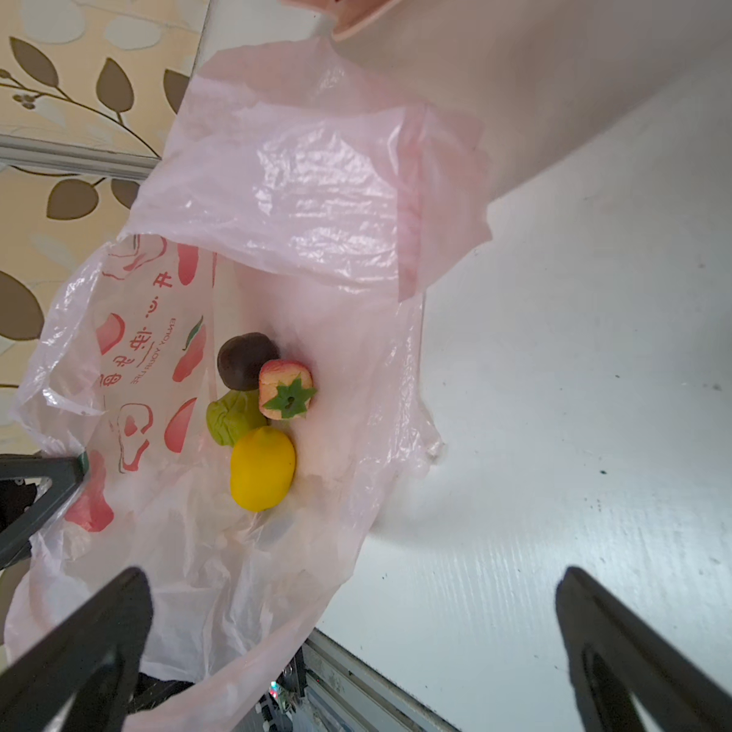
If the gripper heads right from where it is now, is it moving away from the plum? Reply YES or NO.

YES

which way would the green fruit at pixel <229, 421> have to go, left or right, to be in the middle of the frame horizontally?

right

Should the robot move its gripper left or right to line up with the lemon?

left

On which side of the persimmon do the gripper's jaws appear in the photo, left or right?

right

